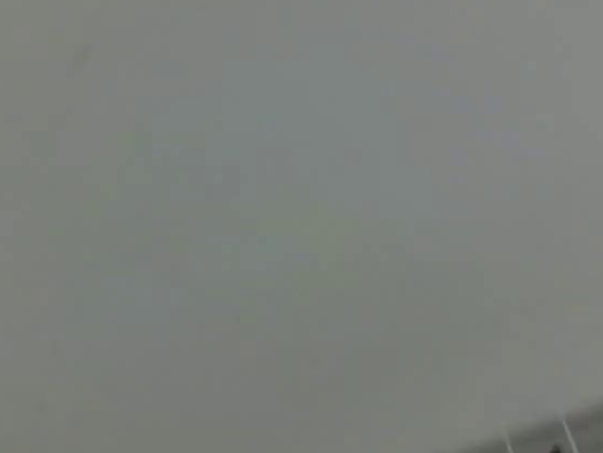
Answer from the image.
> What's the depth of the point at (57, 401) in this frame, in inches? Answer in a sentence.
From the viewpoint of this photo, the point at (57, 401) is 30.6 in away.
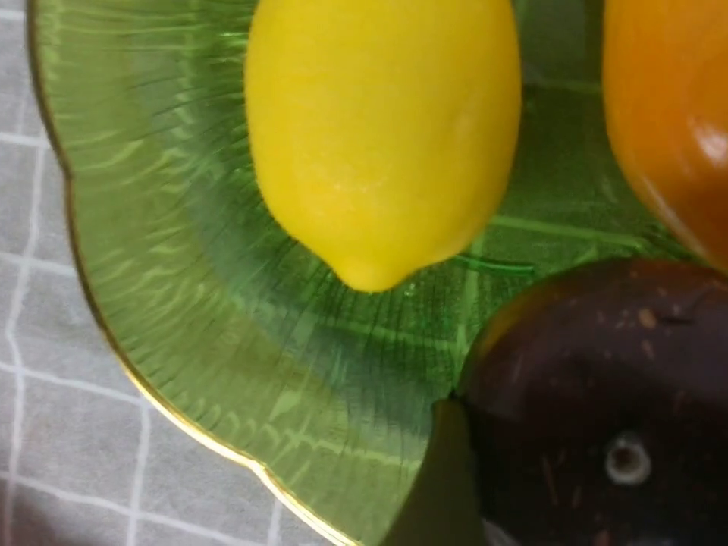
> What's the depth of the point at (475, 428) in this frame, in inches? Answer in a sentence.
From the viewpoint of this photo, the point at (475, 428) is 4.1 in away.
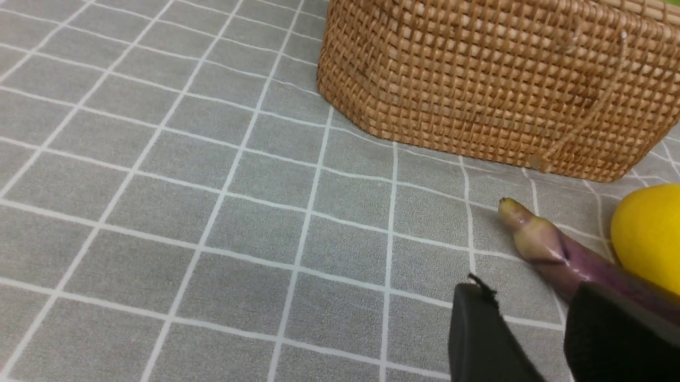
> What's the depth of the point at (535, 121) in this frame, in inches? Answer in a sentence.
From the viewpoint of this photo, the point at (535, 121) is 12.6 in away.
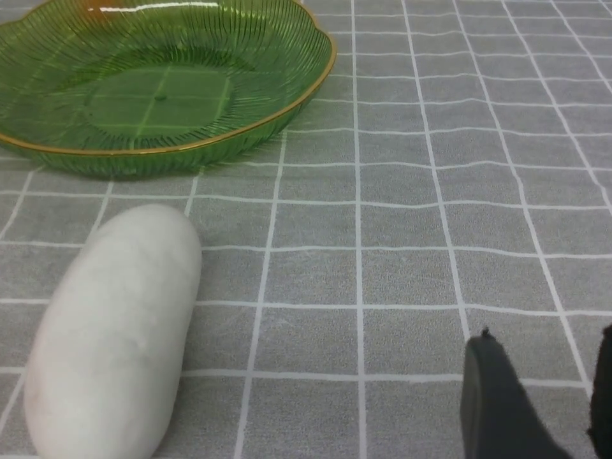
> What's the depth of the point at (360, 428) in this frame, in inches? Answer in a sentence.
From the viewpoint of this photo, the point at (360, 428) is 8.9 in away.
